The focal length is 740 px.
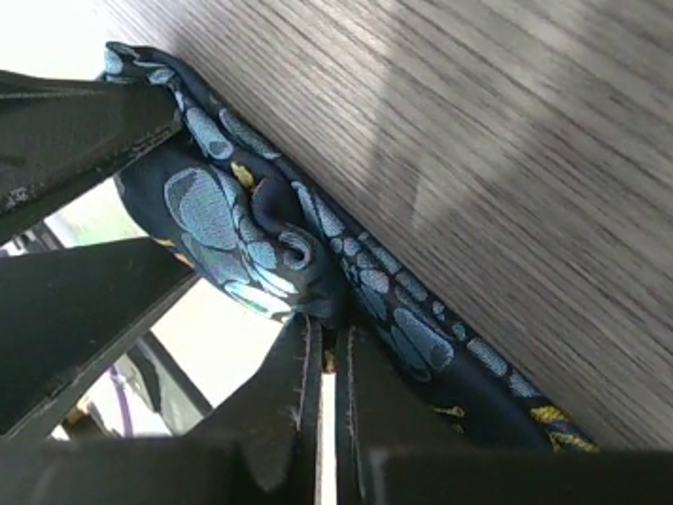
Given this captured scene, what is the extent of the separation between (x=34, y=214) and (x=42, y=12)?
11.7 cm

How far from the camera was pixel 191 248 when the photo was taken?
0.159 meters

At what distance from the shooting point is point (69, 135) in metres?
0.142

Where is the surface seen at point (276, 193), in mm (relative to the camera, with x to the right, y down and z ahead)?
(-11, -11, 141)

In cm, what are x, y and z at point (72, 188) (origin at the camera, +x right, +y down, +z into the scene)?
(-5.0, -1.2, 14.1)

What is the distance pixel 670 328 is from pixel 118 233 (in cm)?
25.1

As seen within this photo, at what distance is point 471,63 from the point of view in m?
0.091

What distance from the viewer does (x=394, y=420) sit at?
8.9 centimetres

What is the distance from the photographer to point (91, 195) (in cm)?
30.8

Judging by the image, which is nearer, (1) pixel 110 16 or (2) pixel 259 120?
(2) pixel 259 120

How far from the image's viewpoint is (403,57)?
0.102m

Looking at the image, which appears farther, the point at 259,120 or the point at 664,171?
the point at 259,120

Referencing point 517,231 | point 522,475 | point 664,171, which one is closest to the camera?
point 522,475

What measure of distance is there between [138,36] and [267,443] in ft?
0.411

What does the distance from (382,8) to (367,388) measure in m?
0.051

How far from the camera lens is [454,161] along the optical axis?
0.345ft

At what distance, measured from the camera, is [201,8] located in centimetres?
14.2
